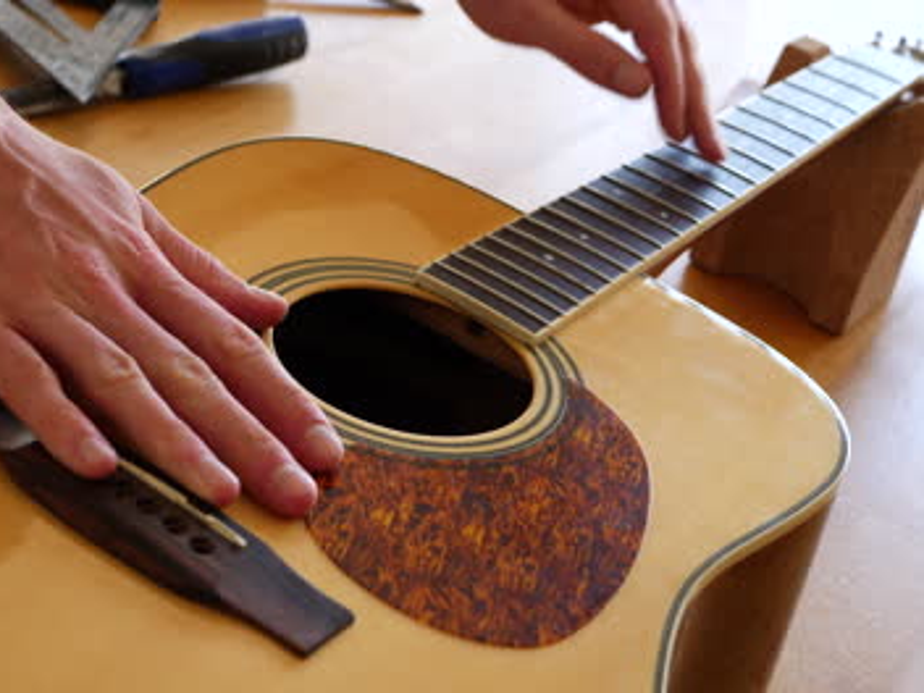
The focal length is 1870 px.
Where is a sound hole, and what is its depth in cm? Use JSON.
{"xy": [402, 363], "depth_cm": 75.3}
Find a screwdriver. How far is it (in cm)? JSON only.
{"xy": [179, 64], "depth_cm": 92.7}
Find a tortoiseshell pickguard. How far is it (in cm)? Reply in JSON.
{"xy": [494, 528], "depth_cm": 61.4}
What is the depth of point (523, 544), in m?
0.610
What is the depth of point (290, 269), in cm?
71.8
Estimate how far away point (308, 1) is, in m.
1.063
